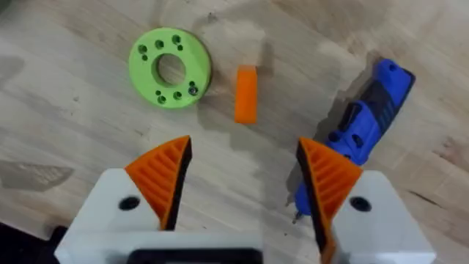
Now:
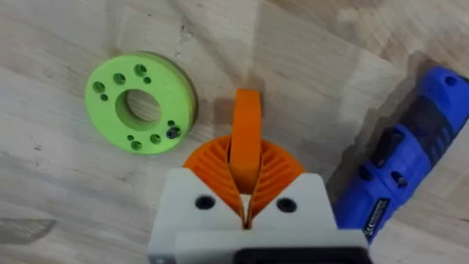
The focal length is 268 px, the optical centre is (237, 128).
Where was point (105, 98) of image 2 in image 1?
[145, 58]
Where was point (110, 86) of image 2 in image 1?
[151, 49]
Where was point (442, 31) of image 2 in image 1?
[390, 37]
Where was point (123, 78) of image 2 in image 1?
[161, 45]
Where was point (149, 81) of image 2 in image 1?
[181, 49]
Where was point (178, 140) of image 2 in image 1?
[195, 98]
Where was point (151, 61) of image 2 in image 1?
[184, 34]
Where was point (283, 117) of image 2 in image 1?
[275, 91]
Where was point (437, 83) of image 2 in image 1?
[384, 70]
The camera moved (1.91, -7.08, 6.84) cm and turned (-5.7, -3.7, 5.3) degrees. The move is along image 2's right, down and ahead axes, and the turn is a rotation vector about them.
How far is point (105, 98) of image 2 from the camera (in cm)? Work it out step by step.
Same point in image 1: (145, 58)
Lens distortion: small
Corrected for the turn = (145, 58) rotated by (5.7, 3.7, -5.3) degrees = (154, 39)
Shift in y = 39 − 98 = -59 px
Pixels from centre = 39 − 128 = -89 px
Depth = (focal length × move down − pixels from centre × move ahead) ÷ shift = (268 × (-7.08) − (-89) × 6.84) ÷ (-59) = (-1897.44 − (-608.76)) ÷ (-59) = -1288.68 ÷ (-59) = 21.8 cm
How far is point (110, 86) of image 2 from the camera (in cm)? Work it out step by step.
Same point in image 1: (151, 49)
Lens distortion: small
Corrected for the turn = (151, 49) rotated by (5.7, 3.7, -5.3) degrees = (159, 29)
Shift in y = 29 − 86 = -57 px
Pixels from centre = 29 − 128 = -99 px
Depth = (focal length × move down − pixels from centre × move ahead) ÷ shift = (268 × (-7.08) − (-99) × 6.84) ÷ (-57) = (-1897.44 − (-677.16)) ÷ (-57) = -1220.28 ÷ (-57) = 21.4 cm
